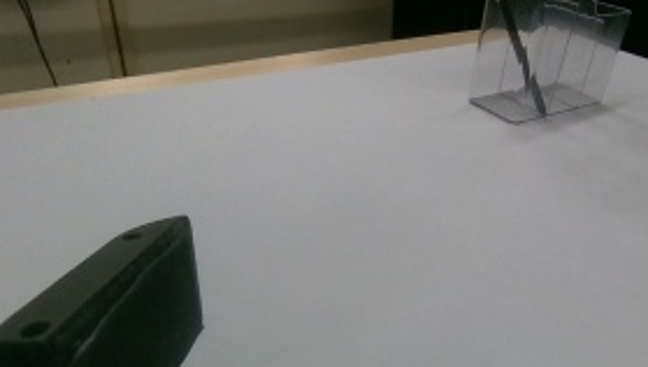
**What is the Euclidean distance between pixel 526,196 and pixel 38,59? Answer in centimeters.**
About 138 centimeters, straight-line.

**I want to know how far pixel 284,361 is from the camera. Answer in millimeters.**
201 millimeters, roughly.

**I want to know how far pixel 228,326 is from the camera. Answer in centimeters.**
Close to 22 centimeters.

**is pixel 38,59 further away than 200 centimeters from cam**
nope

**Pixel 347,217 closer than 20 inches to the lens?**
yep

